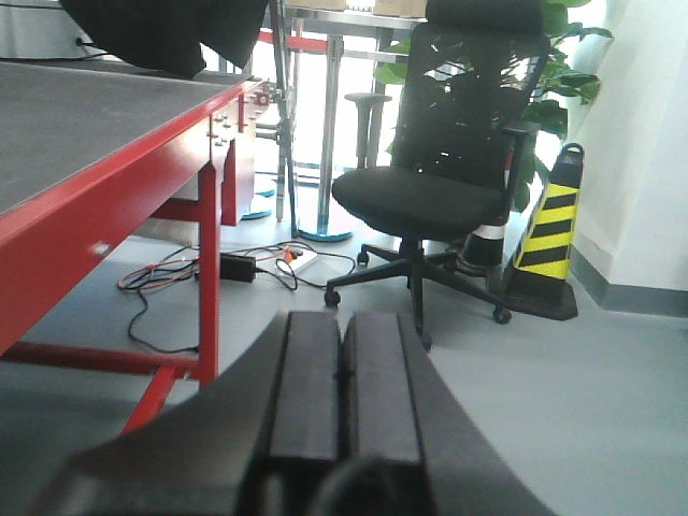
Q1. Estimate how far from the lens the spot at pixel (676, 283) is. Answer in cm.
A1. It's about 203.7 cm away.

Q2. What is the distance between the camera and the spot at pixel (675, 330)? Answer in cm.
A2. Depth: 201.2 cm.

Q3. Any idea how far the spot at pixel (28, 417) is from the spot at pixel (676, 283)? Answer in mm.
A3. Roughly 2200 mm.

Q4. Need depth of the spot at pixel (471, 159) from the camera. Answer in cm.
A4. Close to 198.3 cm.

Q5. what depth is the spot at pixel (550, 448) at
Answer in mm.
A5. That's 1370 mm.

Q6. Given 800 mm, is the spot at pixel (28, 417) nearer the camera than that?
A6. No.

